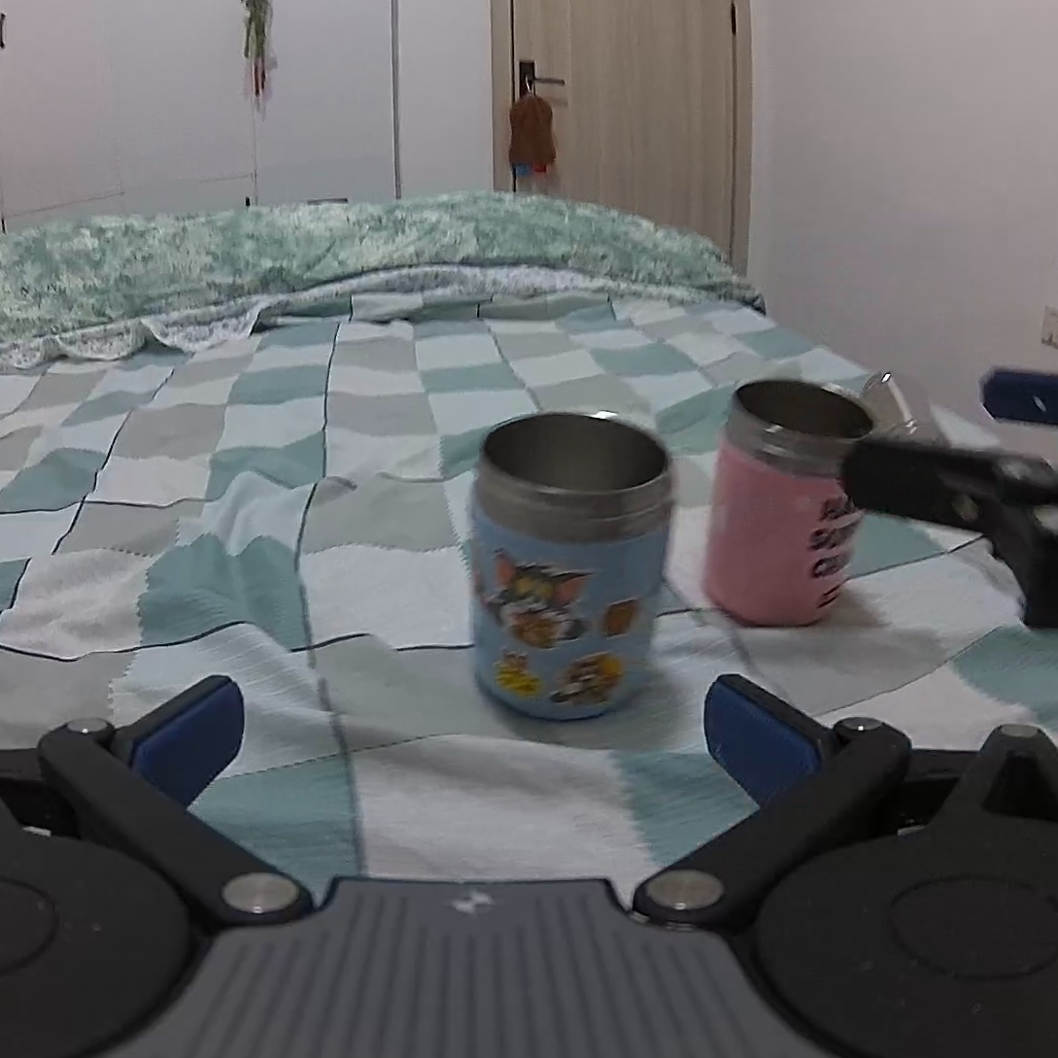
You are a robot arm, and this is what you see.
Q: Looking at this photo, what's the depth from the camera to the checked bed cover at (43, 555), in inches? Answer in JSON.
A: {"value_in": 16.1}
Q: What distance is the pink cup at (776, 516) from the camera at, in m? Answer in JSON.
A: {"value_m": 0.329}
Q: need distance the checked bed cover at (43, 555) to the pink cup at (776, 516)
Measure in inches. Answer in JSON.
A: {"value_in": 17.0}
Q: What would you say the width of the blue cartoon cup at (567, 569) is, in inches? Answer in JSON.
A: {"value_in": 3.1}
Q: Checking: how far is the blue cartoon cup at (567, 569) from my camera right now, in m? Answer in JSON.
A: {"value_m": 0.266}
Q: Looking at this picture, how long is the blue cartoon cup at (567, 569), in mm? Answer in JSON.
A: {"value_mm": 133}
